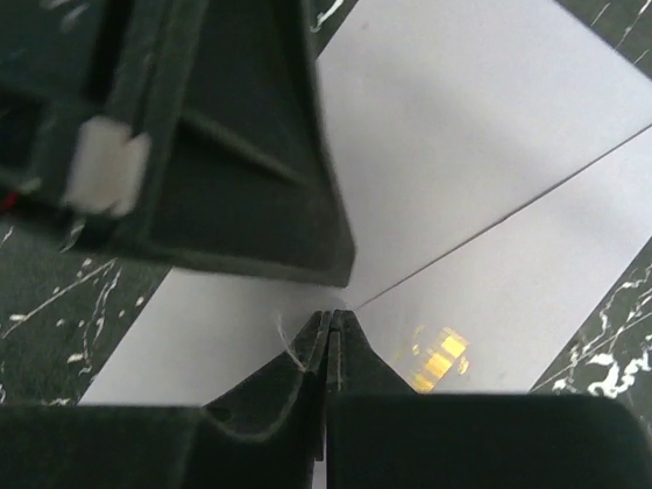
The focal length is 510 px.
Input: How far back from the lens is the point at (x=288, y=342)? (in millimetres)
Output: 154 millimetres or so.
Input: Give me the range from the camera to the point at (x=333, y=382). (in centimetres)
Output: Approximately 8.9 centimetres.
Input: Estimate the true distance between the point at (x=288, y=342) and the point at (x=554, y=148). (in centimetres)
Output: About 9.8 centimetres, straight-line.
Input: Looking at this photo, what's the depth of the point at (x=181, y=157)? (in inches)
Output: Close to 3.5 inches.
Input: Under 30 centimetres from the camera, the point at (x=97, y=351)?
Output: Yes
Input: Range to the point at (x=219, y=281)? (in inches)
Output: Estimated at 6.1 inches.
